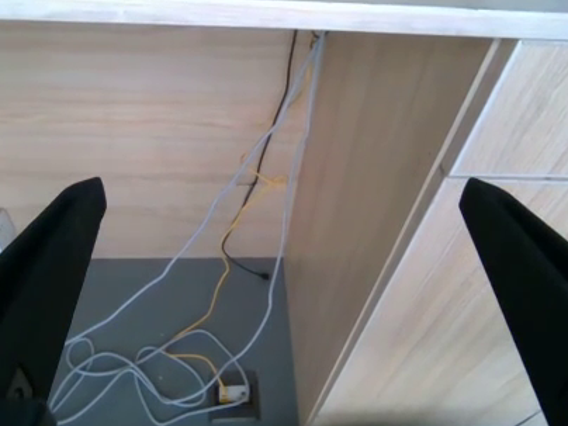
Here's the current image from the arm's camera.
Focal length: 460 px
the spot at pixel (267, 24) depth (from camera): 0.28 m
distant one of the spot at pixel (215, 378), the spot at pixel (201, 6): the spot at pixel (215, 378)
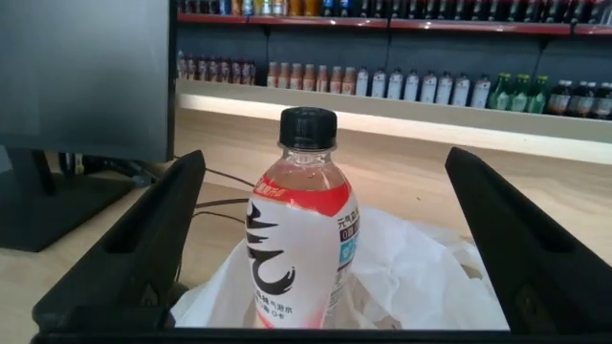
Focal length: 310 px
the spot at pixel (122, 44) depth (from camera): 0.37 m
distant one of the spot at pixel (121, 105), the spot at pixel (497, 76): the spot at pixel (497, 76)
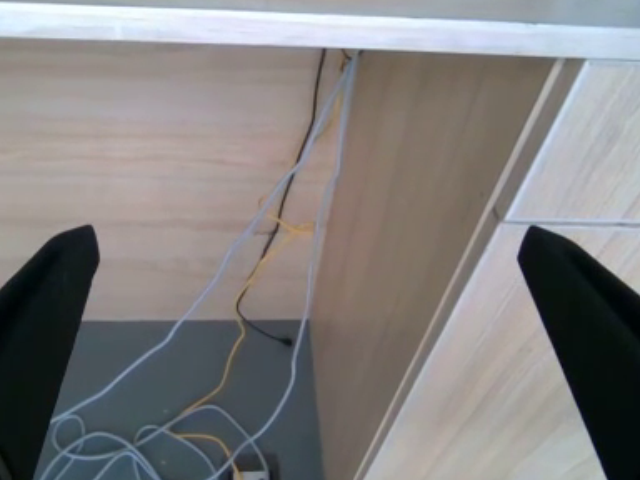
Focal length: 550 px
the spot at pixel (150, 147) depth (from camera): 0.94 m
distant one of the spot at pixel (412, 74), the spot at pixel (247, 170): the spot at pixel (247, 170)
